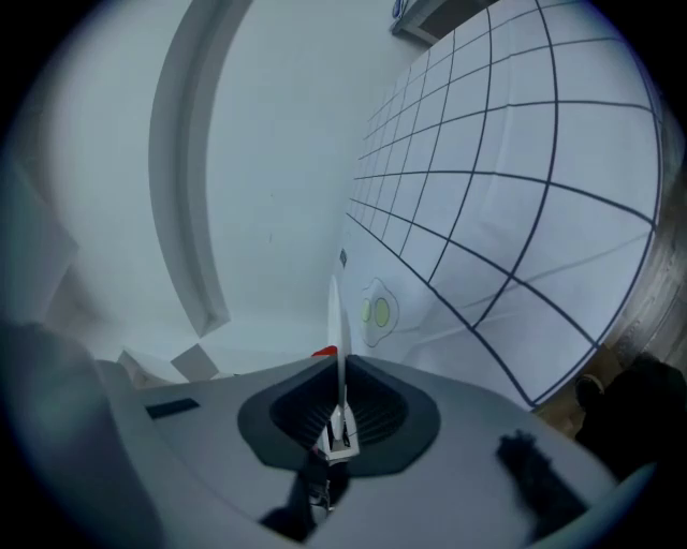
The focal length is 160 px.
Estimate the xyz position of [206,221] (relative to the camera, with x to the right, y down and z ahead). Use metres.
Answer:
(-0.462, -0.169, 0.440)

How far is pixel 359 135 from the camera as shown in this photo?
15.12 inches

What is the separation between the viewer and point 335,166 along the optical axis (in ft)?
1.402

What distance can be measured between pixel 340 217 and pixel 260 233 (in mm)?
274

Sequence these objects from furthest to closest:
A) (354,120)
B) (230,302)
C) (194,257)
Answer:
1. (230,302)
2. (194,257)
3. (354,120)

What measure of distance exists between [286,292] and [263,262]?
15.8cm

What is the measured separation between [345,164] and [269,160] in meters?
0.218

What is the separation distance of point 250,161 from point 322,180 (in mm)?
220

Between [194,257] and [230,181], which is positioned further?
[194,257]

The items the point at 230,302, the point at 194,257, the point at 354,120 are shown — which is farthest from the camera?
the point at 230,302

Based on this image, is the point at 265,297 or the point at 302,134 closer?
the point at 302,134

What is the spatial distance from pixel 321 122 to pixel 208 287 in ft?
2.428

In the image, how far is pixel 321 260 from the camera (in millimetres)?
592

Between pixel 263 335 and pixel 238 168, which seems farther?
pixel 263 335

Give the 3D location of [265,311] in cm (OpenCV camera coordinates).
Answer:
(-35.5, 18.3, 68.6)

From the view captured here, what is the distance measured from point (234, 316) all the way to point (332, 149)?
2.627 ft

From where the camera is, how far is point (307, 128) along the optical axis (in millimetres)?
354

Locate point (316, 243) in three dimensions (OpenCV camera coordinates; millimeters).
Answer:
(-96, -95, 554)

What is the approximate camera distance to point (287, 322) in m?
0.732

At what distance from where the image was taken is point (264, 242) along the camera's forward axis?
52.0cm

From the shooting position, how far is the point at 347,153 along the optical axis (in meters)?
0.409

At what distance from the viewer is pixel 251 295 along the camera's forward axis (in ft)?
2.067

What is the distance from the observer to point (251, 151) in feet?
1.187
